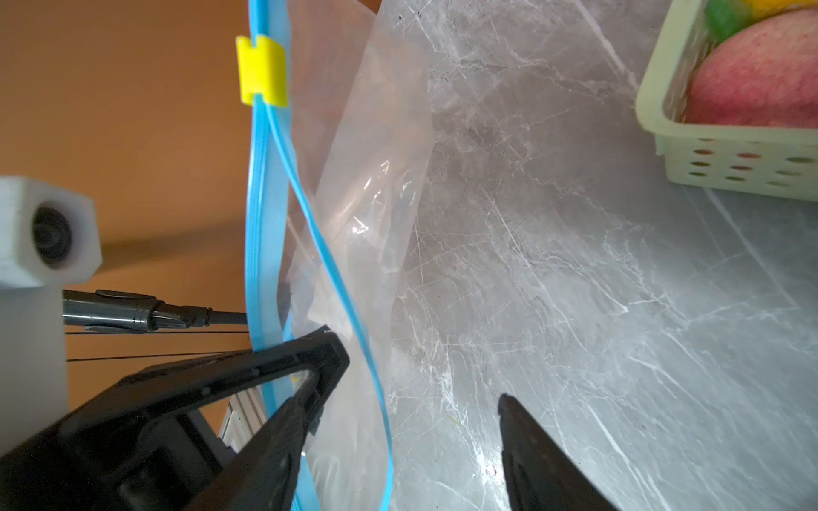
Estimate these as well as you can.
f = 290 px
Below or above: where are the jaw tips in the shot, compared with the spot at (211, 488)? Above.
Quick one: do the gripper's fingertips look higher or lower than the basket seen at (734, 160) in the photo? Lower.
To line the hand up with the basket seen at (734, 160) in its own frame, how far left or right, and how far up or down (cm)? 16.1 cm right, 6.2 cm up.
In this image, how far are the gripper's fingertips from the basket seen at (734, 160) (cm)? Approx. 19.1 cm.
